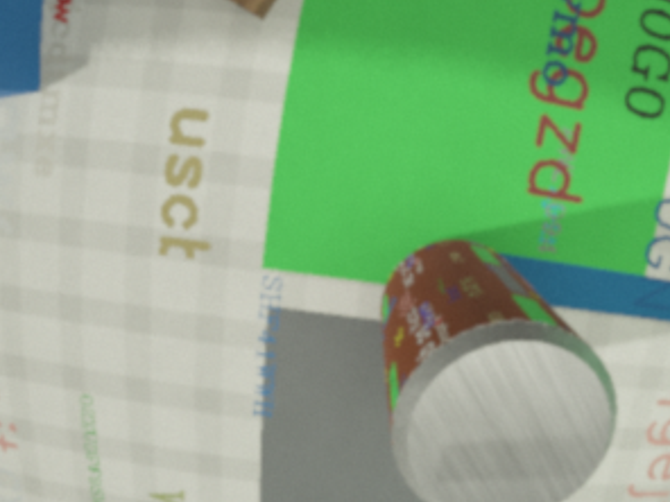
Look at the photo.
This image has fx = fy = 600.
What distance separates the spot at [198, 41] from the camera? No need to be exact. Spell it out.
Twenty-five centimetres.
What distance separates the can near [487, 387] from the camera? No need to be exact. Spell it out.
Fifteen centimetres.
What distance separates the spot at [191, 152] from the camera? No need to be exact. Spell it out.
Twenty-six centimetres.
